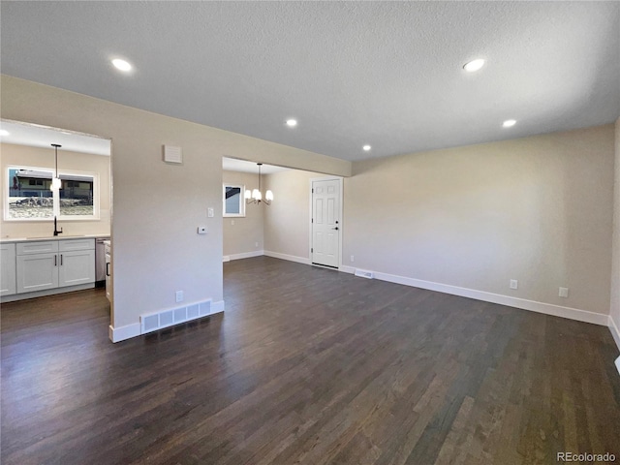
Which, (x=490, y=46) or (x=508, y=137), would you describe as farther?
(x=508, y=137)

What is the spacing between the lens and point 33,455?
4.78 feet

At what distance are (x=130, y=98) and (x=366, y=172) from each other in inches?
168

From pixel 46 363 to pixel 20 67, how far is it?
2.49 metres

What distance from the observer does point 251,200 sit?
25.6 feet

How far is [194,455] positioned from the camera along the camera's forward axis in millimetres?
1476

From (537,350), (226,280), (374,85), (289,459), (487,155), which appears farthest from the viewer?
(226,280)

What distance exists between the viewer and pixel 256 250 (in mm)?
8094

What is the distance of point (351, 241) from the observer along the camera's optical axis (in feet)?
19.5

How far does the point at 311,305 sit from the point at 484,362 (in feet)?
7.15

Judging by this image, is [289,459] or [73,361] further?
[73,361]

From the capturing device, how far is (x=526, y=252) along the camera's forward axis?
3.78m

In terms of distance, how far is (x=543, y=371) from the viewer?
91.6 inches

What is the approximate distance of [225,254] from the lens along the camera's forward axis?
7.27 m

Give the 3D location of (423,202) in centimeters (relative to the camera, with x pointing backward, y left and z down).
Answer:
(-478, -210, -55)

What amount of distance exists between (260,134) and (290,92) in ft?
4.51

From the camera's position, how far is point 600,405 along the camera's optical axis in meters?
1.91

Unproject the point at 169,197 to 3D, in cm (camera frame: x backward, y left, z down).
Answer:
(-307, 167, -42)

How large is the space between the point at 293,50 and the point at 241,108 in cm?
115

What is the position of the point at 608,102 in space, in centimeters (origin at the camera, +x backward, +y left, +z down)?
(-252, -291, -127)

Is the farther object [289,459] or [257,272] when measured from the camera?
[257,272]

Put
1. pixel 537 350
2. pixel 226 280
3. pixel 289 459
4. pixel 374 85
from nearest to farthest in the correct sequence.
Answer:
pixel 289 459
pixel 374 85
pixel 537 350
pixel 226 280

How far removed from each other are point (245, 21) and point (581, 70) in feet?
8.10
